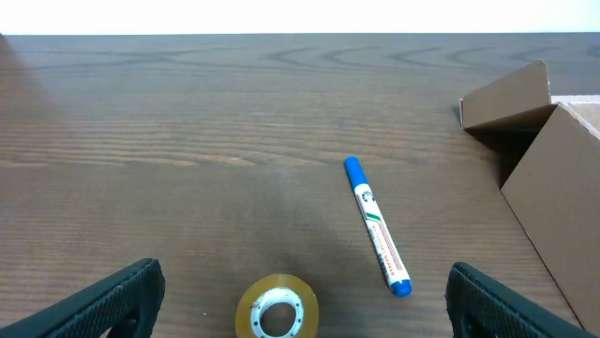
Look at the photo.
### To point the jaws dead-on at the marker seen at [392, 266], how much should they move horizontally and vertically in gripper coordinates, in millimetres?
69 millimetres to the right, 94 millimetres down

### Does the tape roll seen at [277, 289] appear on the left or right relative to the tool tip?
Left

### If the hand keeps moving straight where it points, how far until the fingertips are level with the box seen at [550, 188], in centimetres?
13.5 centimetres

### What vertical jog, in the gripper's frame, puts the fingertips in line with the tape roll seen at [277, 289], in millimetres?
98 millimetres down

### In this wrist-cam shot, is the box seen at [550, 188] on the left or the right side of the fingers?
Right

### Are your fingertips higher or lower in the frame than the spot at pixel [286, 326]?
Higher

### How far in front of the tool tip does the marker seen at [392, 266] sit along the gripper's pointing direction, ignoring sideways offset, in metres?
0.104 metres

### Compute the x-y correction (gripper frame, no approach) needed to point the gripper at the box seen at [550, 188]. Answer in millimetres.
195 millimetres to the right, 44 millimetres down

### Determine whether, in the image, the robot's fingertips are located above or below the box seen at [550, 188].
Below

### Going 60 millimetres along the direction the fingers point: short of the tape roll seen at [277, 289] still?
Yes

